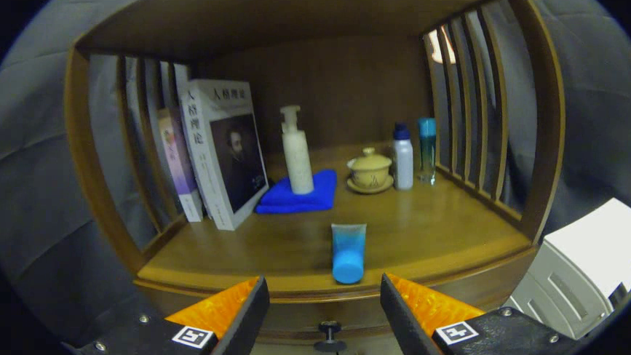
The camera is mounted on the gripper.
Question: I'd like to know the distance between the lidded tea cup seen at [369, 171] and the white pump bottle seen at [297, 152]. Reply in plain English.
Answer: approx 5.0 inches

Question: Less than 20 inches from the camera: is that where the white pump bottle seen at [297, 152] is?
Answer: yep

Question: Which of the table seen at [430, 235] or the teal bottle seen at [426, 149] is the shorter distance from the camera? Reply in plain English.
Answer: The closer one is the table.

